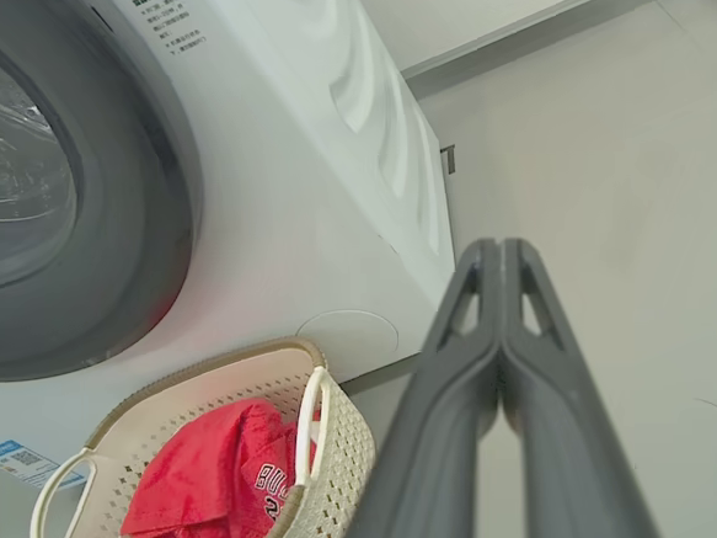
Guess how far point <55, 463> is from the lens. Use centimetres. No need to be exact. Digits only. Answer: 79
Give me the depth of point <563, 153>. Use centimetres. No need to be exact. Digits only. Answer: 81
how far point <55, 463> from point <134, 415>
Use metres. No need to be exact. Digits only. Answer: 0.19
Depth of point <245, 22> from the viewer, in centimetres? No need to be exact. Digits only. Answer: 46
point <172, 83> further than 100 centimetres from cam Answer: nope
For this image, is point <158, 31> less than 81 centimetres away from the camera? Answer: yep
